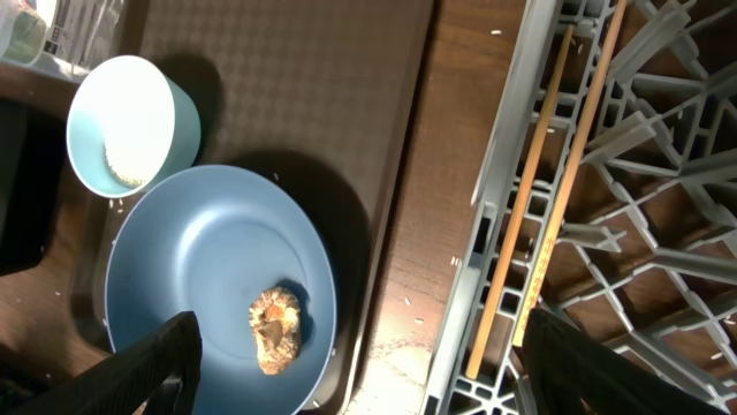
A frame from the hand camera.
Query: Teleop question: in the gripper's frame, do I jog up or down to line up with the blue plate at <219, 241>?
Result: down
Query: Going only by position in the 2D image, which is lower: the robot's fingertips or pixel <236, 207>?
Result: the robot's fingertips
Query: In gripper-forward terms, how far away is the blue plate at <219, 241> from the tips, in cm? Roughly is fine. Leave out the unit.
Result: 21
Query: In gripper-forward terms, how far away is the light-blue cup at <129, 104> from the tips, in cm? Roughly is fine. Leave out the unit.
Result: 28
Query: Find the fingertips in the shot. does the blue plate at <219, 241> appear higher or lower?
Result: higher
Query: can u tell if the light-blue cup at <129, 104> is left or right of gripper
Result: left
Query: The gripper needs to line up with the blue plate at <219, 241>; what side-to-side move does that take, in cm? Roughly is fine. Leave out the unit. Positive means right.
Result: -13
